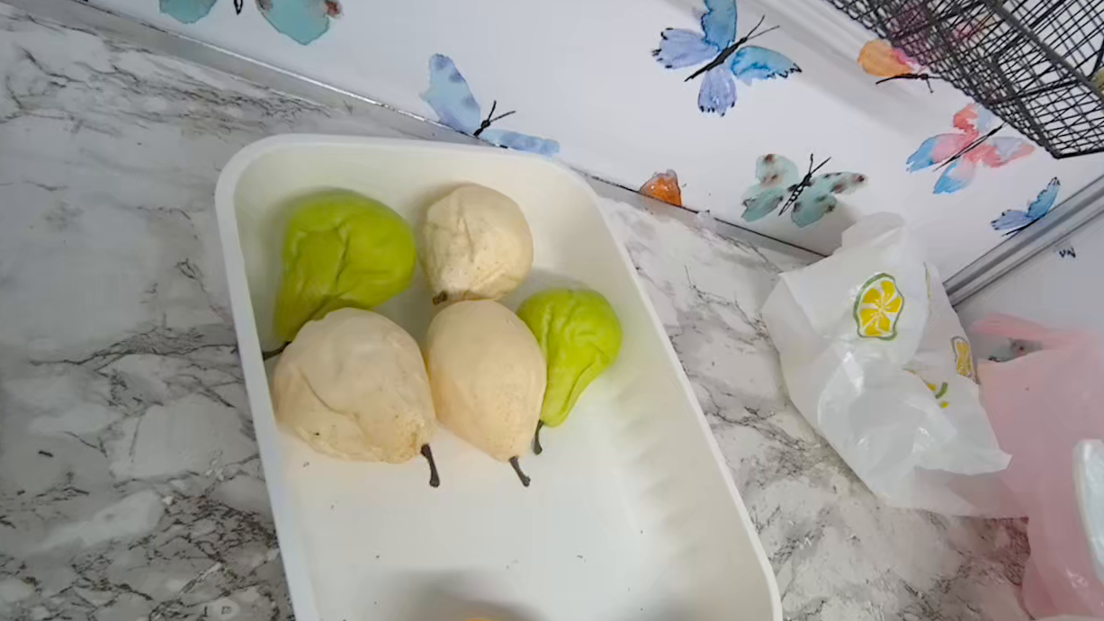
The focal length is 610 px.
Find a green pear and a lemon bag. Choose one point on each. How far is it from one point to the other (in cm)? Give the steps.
Green pear: at (350, 255), depth ≈ 33.4 cm
Lemon bag: at (877, 363), depth ≈ 53.2 cm
Offset across the image ≈ 38.3 cm
Depth offset = 53.2 - 33.4 = 19.8 cm
Straight-line distance = √(offset across the image² + depth offset²) = √(38.3² + 19.8²) = 43.1 cm
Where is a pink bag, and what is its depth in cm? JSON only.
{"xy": [1052, 393], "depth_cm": 58.1}
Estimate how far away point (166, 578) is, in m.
0.269
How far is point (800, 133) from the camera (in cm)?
61.5
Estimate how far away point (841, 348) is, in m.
0.524
